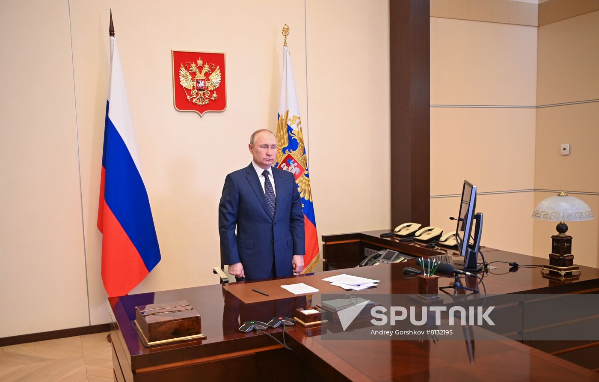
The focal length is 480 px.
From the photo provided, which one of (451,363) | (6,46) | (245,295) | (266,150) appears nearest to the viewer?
(451,363)

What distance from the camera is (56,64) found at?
401 cm

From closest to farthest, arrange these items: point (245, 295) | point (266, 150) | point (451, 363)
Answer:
point (451, 363) < point (245, 295) < point (266, 150)

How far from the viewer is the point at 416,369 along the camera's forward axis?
1.48 meters

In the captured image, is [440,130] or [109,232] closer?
[109,232]

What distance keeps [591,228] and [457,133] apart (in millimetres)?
1773

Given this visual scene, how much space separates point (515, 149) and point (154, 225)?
430cm

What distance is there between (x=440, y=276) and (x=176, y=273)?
2.64 meters

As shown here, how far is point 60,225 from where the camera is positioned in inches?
162

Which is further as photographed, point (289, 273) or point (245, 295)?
point (289, 273)

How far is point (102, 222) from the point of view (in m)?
4.11

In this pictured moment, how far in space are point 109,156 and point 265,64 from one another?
1.73m

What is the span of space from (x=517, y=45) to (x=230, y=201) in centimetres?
439

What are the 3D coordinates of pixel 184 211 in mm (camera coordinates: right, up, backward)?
(-1073, -190, -4480)

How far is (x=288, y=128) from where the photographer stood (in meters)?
4.56

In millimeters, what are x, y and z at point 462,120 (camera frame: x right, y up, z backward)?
(1877, 806, -5527)

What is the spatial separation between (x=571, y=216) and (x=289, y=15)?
322 cm

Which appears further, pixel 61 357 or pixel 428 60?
pixel 428 60

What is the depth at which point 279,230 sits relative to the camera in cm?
327

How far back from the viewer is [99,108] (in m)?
4.16

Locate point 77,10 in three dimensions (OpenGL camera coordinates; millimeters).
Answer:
(-1871, 1514, -4035)

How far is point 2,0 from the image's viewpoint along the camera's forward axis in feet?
12.6

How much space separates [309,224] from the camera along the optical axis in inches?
181
